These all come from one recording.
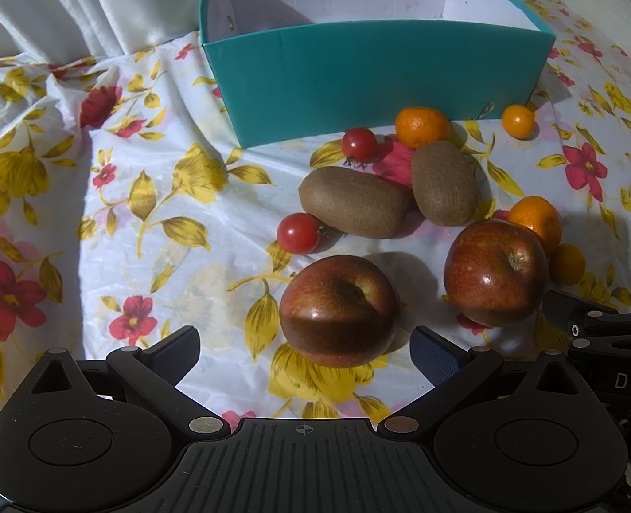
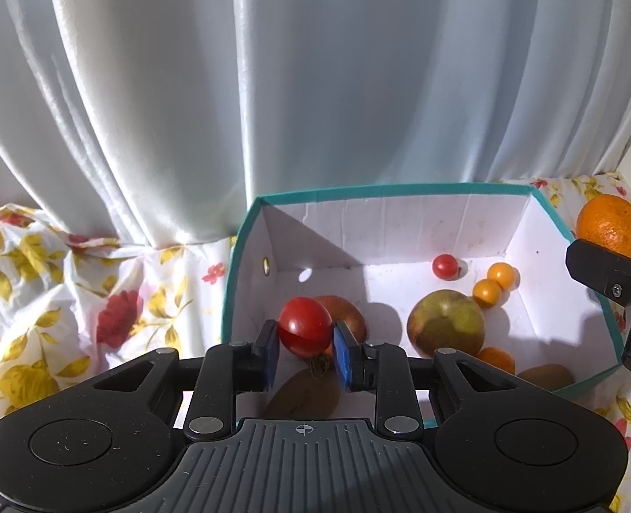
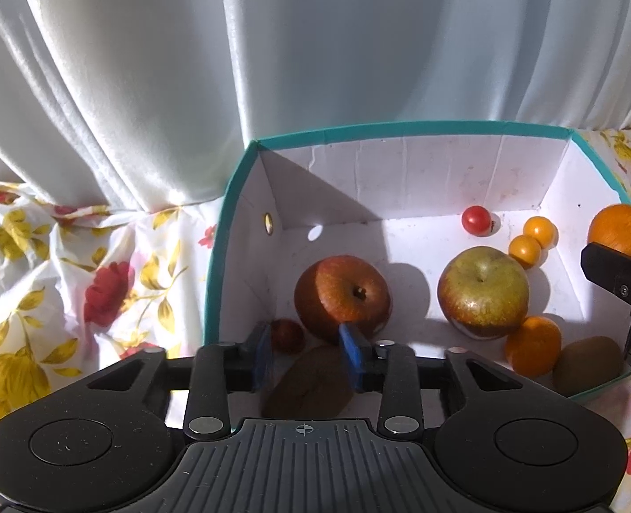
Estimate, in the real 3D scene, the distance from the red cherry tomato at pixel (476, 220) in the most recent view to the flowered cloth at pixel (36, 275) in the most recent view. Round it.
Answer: roughly 44 cm
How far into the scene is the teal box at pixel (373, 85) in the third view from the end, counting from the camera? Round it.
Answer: Depth: 22 cm.
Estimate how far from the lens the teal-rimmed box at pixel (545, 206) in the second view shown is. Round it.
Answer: I'd estimate 27 cm.
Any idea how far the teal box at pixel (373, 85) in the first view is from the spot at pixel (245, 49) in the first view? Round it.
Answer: 10 cm
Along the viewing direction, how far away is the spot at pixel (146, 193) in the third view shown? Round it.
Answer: Estimated at 33 cm.
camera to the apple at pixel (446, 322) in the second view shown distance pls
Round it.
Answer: I'd estimate 25 cm.
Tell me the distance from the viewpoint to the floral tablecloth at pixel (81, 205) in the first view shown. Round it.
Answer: 26 cm.
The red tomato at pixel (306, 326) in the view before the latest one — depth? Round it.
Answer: About 14 cm from the camera.
